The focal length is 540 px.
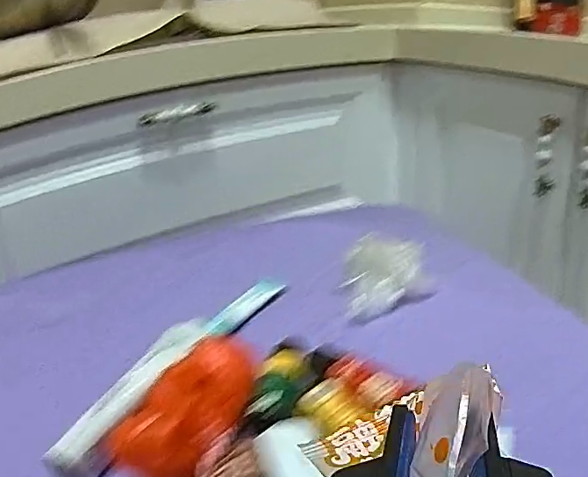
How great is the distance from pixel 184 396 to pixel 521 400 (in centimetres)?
17.4

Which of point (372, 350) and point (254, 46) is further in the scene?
point (254, 46)

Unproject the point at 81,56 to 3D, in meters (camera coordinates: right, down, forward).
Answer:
(-0.338, -0.274, 0.753)

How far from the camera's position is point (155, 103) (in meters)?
0.786

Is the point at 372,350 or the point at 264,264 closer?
the point at 372,350

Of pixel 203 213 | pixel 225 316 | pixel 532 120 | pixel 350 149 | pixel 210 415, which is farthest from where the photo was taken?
pixel 350 149

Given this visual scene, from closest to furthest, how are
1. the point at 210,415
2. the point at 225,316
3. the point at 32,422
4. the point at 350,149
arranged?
the point at 210,415, the point at 32,422, the point at 225,316, the point at 350,149

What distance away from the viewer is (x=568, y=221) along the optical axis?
70.6cm

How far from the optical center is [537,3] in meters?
1.029

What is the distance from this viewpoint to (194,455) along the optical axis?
0.214 metres

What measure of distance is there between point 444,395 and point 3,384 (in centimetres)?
32.7

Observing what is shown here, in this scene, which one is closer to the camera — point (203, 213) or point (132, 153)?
point (132, 153)

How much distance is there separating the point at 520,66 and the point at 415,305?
49.6 cm

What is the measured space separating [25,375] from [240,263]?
0.659ft

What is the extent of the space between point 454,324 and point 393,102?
0.731 meters

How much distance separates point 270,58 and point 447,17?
17.49 inches

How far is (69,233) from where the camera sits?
0.781 m

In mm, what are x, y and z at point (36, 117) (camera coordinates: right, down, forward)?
(-377, -174, 701)

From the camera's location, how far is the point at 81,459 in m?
0.233

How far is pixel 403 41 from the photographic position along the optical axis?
2.988 feet

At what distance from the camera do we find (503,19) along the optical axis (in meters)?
1.106

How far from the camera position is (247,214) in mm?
921

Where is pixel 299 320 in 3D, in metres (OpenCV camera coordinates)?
(0.003, 0.054, 0.362)
